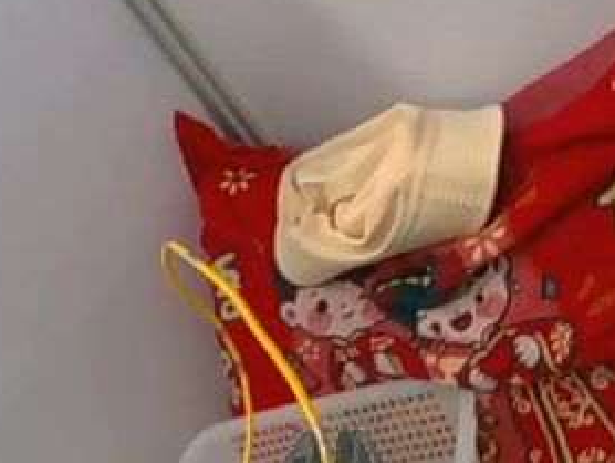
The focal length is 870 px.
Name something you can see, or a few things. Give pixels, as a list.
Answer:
- thin yellow cable (266, 346)

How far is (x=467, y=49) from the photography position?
824 mm

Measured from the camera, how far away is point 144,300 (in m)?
0.984

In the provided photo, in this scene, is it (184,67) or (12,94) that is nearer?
(12,94)

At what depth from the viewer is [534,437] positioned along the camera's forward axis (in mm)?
763

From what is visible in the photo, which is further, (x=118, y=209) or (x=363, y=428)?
(x=118, y=209)

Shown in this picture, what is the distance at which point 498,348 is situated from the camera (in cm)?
71.3

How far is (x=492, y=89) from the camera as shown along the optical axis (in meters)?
0.839

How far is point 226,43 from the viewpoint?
3.267ft

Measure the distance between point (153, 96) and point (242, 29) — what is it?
0.127 meters

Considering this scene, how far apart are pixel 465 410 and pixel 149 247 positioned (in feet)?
1.386

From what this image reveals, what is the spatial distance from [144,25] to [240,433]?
0.460 metres

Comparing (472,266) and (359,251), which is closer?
(472,266)

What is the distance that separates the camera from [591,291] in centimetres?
68.0

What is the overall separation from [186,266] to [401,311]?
324mm

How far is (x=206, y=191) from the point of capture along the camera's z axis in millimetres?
1010

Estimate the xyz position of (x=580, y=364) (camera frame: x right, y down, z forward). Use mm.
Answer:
(222, 107, 686)

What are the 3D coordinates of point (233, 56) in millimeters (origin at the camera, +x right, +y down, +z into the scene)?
(-81, -193, 1004)
